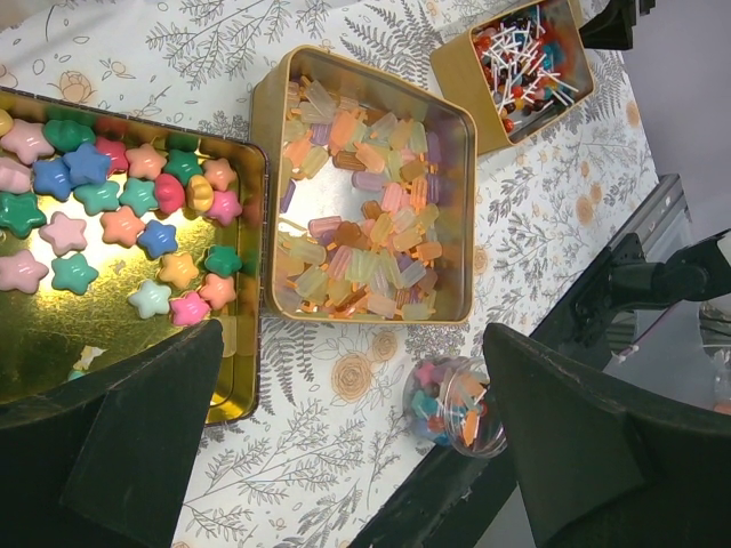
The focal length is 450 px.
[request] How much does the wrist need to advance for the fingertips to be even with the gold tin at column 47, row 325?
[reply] 0.057 m.
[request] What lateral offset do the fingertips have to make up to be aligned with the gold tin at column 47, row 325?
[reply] Left: 0.174 m.
